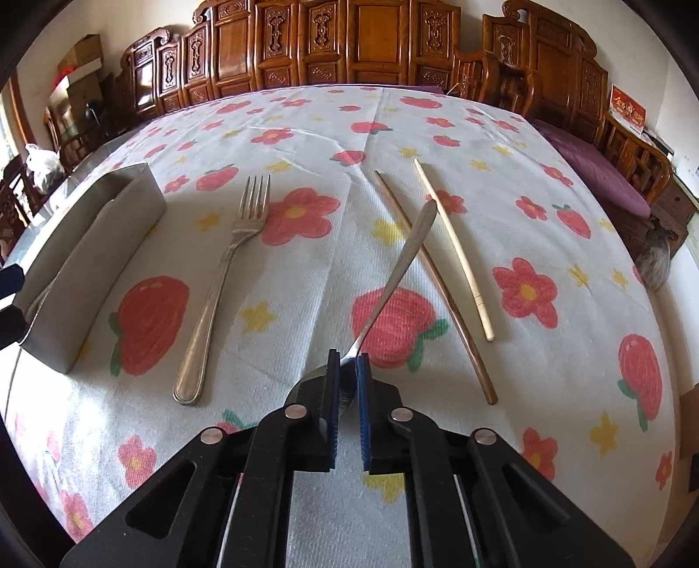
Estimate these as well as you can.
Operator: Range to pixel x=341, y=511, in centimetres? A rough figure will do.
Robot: 9 cm.
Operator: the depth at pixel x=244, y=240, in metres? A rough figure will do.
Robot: 0.18 m.
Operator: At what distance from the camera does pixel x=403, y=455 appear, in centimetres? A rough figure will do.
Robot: 7 cm.
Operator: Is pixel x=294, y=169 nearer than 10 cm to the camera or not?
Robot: No.
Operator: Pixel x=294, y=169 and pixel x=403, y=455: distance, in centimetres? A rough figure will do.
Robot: 25 cm.
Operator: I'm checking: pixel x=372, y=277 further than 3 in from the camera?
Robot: Yes.
